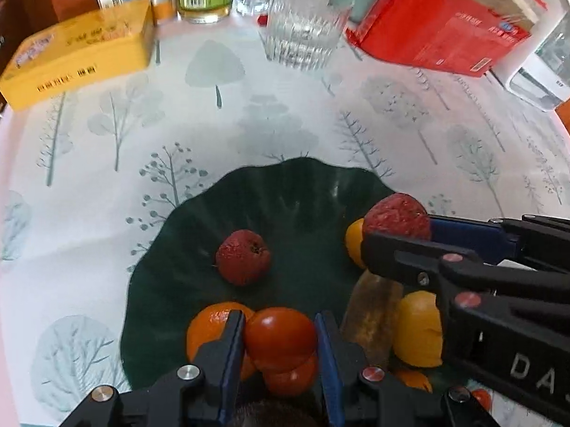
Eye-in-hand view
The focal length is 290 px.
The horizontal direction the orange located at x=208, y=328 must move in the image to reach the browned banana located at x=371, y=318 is right.
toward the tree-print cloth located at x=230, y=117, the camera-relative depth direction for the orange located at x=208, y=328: farther
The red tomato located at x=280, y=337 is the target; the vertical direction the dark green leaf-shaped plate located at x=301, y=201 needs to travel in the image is down.
